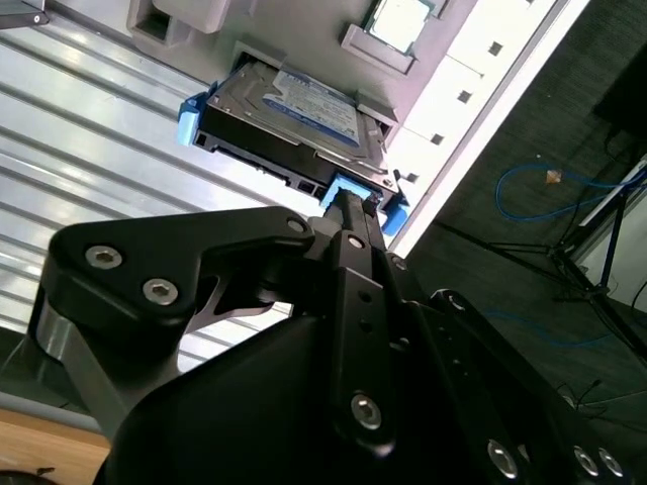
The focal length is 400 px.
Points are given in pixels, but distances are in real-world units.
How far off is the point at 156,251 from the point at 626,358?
6.550 feet

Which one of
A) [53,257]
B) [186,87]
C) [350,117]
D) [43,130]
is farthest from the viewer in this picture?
[43,130]

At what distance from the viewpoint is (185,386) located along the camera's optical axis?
62mm

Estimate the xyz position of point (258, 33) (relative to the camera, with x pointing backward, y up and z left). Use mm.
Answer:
(-295, 153, 47)

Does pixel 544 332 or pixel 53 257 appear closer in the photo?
pixel 53 257

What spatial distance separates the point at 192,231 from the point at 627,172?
1464mm

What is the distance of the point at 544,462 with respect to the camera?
0.08 m

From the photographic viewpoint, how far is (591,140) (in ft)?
3.75

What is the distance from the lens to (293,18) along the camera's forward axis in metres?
0.29

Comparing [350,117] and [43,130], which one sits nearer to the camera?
[350,117]

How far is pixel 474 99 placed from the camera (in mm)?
323

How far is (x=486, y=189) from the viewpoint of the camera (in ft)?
4.05

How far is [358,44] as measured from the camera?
0.948 ft

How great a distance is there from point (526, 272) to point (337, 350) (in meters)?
1.48

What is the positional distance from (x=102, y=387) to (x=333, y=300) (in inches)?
1.88

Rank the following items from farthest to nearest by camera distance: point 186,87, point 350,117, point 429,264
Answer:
1. point 429,264
2. point 186,87
3. point 350,117

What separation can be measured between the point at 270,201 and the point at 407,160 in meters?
0.13

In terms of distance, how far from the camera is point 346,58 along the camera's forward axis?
0.30 m

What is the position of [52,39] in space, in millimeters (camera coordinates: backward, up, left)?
(-306, 155, 209)

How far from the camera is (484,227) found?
4.288ft

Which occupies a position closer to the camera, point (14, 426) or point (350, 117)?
point (350, 117)

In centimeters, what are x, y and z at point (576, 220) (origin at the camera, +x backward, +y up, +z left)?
(-127.3, 6.3, -81.7)

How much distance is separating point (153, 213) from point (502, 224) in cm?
118.0
